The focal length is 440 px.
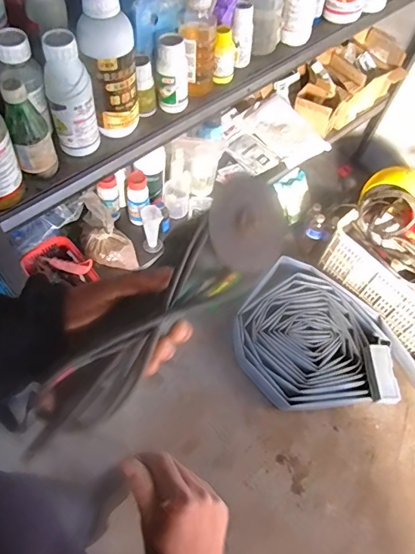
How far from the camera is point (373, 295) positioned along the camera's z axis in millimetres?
1709

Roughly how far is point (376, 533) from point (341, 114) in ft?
4.439

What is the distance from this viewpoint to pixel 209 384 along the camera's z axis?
158.6cm

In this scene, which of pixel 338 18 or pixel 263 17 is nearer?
pixel 263 17

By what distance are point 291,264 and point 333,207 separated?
0.283 m

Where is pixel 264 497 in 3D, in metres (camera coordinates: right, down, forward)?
(0.186, 0.725, 1.448)

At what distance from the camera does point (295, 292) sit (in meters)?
1.739

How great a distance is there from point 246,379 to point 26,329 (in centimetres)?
132.4

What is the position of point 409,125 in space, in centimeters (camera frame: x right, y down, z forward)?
(72.9, -55.0, 162.6)

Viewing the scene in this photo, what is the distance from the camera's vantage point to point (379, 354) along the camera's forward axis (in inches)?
62.92

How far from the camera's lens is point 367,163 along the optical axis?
5.881 ft

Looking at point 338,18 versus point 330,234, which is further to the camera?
point 330,234

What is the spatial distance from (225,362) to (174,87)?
1.083 m

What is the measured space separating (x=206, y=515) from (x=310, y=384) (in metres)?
1.258

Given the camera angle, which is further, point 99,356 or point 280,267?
point 280,267

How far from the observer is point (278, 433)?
1561 millimetres

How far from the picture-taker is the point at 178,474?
427 millimetres

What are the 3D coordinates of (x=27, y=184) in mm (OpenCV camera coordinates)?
(-301, -155, 713)

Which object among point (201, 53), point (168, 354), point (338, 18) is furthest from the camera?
point (338, 18)

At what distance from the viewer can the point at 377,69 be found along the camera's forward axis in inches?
56.98

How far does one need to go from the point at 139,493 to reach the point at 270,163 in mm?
1145

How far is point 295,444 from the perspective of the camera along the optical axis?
5.082 feet

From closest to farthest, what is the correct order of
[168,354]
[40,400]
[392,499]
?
[40,400]
[168,354]
[392,499]
